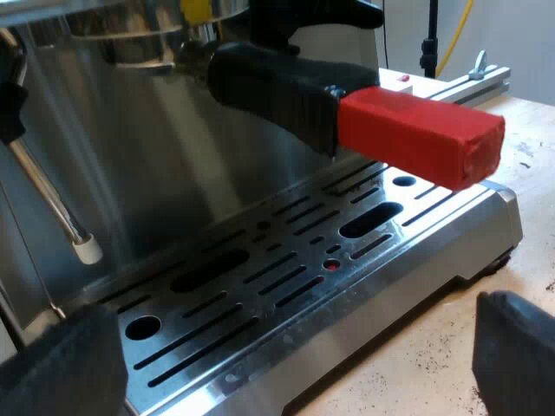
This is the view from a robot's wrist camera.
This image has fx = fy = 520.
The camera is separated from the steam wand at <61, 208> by 29 centimetres.
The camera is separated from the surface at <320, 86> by 17 centimetres.
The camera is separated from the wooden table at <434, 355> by 32 centimetres.
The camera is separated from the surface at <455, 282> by 37 centimetres.
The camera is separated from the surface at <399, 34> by 159 centimetres.
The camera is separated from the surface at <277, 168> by 39 centimetres.
